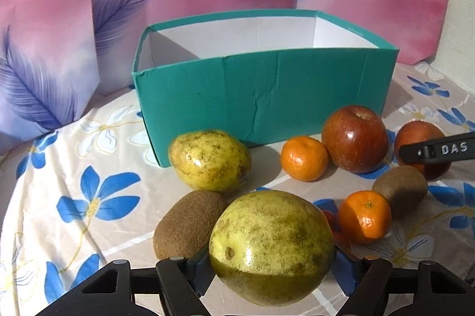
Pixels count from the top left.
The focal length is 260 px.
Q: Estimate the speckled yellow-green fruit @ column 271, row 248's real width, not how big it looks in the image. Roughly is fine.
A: 6 centimetres
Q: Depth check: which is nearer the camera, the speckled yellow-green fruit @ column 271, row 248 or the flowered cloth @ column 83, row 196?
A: the speckled yellow-green fruit
